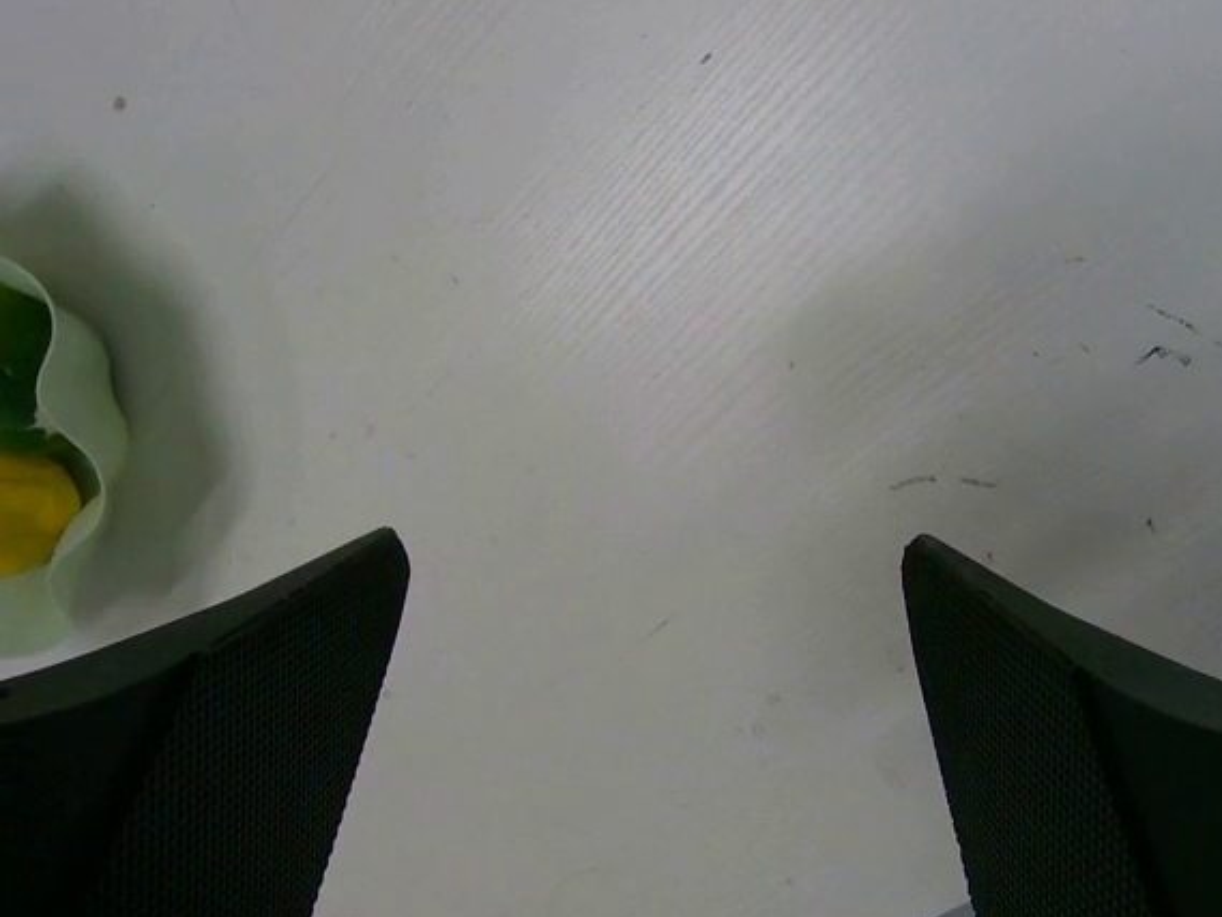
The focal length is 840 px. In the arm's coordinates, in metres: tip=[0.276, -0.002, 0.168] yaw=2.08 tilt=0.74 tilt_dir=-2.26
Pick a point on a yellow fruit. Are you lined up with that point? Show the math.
Yellow fruit: at (31, 512)
Going straight down, the gripper lands at: (815, 417)
Error right in the picture ≈ -0.359 m
Error up in the picture ≈ -0.058 m
Picture right, in the arm's axes = (cos(yaw), sin(yaw)) = (cos(2.08), sin(2.08)) = (-0.487, 0.873)
Picture up, in the arm's axes = (-sin(yaw), cos(yaw)) = (-0.873, -0.487)
Move = error right × picture right + error up × picture up = -0.359 × (-0.487, 0.873) + (-0.058) × (-0.873, -0.487) = (0.225, -0.285) m
Target = tip + move = (0.276, -0.002) + (0.225, -0.285) = (0.501, -0.287) m
Length of the move = √(0.225² + (-0.285)²) = 0.363 m
Lined up (within 0.02 m)? 0.363 ≥ 0.02, so no
